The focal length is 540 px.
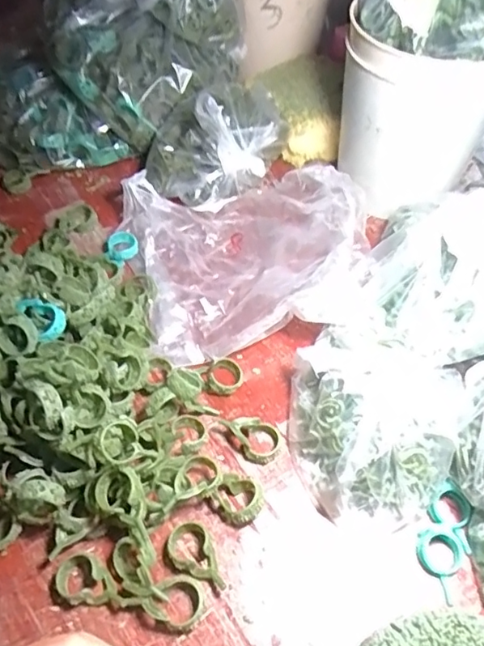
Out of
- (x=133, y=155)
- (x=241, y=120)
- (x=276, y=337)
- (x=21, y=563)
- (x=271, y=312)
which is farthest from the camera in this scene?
(x=133, y=155)

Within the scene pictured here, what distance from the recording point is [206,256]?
16.12 inches

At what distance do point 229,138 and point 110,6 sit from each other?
0.15 meters

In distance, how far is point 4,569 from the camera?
0.28 m

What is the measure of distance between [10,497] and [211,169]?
0.27 m

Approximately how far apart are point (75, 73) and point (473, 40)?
11.47 inches

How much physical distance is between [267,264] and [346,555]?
19.9cm

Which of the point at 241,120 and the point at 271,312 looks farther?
the point at 241,120

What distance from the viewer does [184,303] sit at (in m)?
0.37

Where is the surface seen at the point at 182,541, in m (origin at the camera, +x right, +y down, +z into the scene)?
(-0.032, 0.117, 0.292)

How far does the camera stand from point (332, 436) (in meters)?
0.30

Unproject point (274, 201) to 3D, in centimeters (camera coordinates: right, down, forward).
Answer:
(2.5, -9.4, 42.1)

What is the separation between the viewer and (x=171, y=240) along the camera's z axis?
0.40 m

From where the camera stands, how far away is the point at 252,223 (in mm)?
425

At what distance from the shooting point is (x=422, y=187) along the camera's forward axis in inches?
16.05

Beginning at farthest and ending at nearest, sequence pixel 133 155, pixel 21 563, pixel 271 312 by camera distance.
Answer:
pixel 133 155, pixel 271 312, pixel 21 563

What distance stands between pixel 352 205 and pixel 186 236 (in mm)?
126

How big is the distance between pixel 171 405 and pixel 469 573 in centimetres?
18.6

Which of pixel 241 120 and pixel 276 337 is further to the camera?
pixel 241 120

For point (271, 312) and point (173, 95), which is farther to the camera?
point (173, 95)

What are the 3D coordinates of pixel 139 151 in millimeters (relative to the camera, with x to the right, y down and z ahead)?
(-87, -145, 460)

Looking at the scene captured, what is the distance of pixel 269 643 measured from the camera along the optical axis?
0.866 feet

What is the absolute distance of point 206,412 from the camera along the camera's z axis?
33.6 centimetres
